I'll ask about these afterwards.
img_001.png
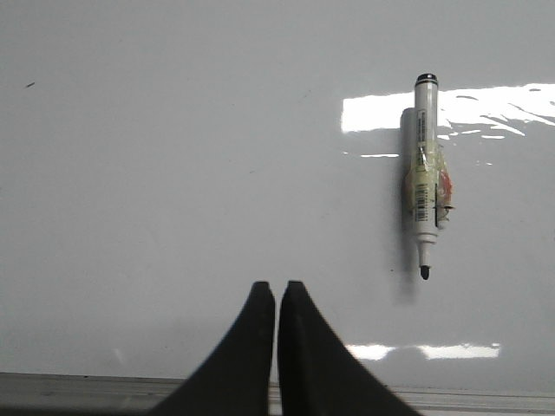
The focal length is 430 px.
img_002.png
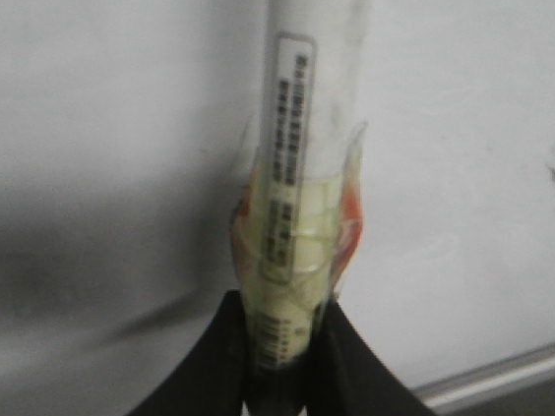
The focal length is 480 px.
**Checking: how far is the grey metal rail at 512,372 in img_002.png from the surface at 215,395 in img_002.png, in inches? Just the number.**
6.5

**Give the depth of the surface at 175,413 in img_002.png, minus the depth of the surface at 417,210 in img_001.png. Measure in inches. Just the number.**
-7.2

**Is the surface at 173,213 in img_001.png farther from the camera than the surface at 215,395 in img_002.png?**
yep

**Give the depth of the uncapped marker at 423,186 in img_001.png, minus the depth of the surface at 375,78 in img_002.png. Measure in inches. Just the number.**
5.7

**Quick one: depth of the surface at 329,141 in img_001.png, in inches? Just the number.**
11.7

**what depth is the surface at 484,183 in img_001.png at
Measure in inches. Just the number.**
11.3

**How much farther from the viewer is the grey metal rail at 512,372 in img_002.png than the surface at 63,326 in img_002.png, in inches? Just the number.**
2.6

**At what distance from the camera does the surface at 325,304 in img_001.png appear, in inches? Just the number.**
10.5

